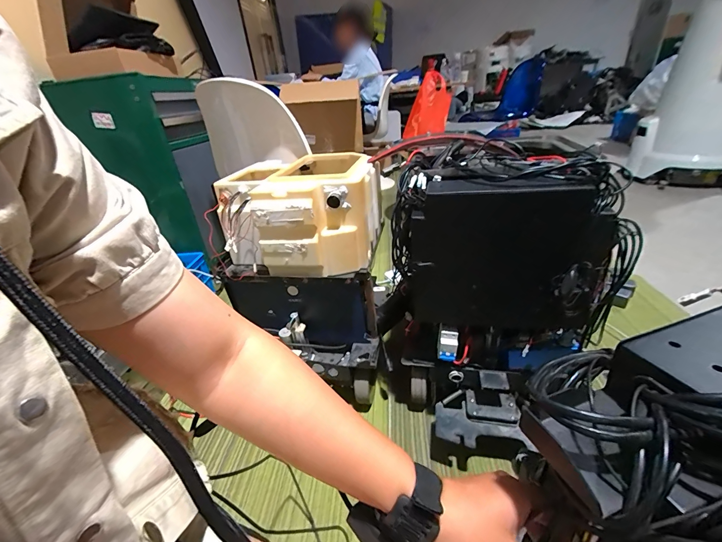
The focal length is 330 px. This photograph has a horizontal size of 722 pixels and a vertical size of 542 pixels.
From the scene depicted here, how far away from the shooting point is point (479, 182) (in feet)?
1.856

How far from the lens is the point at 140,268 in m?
0.204

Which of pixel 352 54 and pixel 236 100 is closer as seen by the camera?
pixel 236 100

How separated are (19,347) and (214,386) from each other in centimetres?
13.8

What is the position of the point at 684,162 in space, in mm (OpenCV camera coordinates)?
(1956, -657, 1994)

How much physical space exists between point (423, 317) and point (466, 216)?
25.2 cm

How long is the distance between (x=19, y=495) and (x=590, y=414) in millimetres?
273

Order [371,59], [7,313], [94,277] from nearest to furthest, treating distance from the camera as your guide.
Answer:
[7,313]
[94,277]
[371,59]

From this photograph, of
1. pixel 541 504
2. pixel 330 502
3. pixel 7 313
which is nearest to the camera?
pixel 7 313

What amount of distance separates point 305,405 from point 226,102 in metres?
1.166

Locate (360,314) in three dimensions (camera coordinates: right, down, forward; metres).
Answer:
(-0.002, 0.111, 0.842)

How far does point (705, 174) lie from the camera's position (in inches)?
79.10

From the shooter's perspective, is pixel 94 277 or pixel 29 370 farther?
pixel 94 277

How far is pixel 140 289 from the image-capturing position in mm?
205

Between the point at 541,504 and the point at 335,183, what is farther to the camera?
the point at 335,183

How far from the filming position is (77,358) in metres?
0.087

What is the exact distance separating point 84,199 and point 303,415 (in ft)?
0.653

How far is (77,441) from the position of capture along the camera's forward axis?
0.142m

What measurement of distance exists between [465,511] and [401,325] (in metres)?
0.803

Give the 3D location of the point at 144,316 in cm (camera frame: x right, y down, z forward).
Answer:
(-13.8, 2.9, 21.1)

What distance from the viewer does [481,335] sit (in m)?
0.771

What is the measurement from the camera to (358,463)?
0.256 metres

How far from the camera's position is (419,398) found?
0.817 meters
